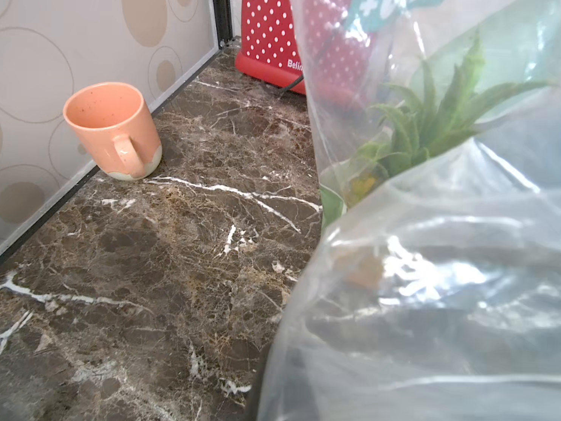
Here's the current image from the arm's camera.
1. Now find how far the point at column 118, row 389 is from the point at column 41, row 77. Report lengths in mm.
372 millimeters
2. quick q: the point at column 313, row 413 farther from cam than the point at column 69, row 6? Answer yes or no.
no
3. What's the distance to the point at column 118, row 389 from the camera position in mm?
239 millimeters
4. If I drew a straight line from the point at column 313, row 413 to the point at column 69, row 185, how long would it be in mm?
471 millimeters
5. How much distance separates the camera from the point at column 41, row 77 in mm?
331 millimeters
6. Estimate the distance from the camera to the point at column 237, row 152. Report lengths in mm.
412 millimeters
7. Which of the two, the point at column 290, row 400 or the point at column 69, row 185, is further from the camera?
the point at column 69, row 185
